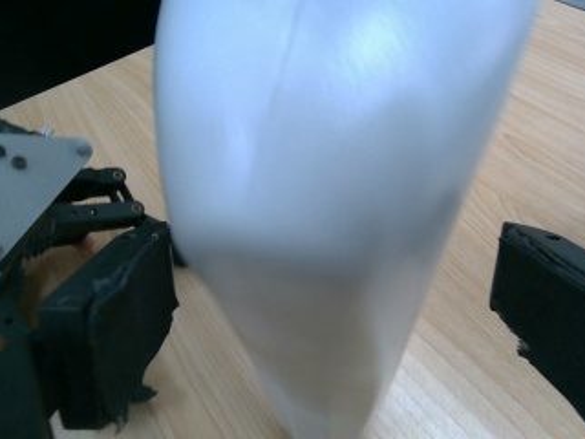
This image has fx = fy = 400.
Tell me which of the point at (421, 363) and the point at (560, 70) sits nearer to the lens.
(1) the point at (421, 363)
(2) the point at (560, 70)
=> (1)
Checking: how far is the point at (141, 357) from the point at (436, 335)?
(1) 12 centimeters
(2) 18 centimeters
(3) 8 centimeters
=> (2)
Which is farther out, the point at (141, 357) or the point at (64, 253)?
(1) the point at (64, 253)
(2) the point at (141, 357)
=> (1)
So how far away from us is the point at (50, 174) in this picture?
(1) 62 centimeters
(2) 31 centimeters
(3) 15 centimeters
(4) 123 centimeters
=> (3)
What's the spatial distance between the point at (145, 191) and the point at (64, 253)?
(1) 7 centimeters
(2) 4 centimeters
=> (1)
